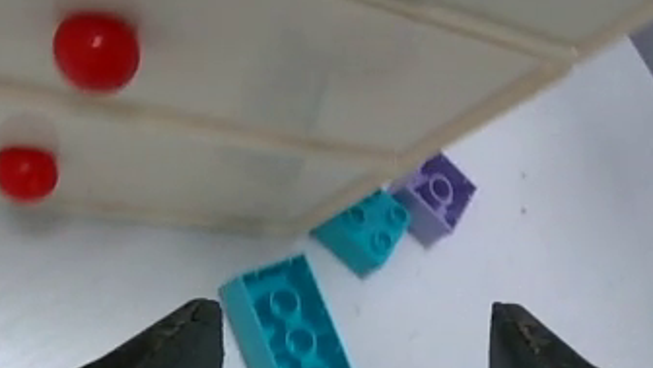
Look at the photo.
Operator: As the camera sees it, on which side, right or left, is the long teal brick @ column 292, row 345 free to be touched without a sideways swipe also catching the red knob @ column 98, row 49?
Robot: right
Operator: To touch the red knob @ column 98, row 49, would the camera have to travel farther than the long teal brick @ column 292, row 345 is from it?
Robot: no
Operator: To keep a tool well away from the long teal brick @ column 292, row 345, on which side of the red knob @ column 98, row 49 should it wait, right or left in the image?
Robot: left
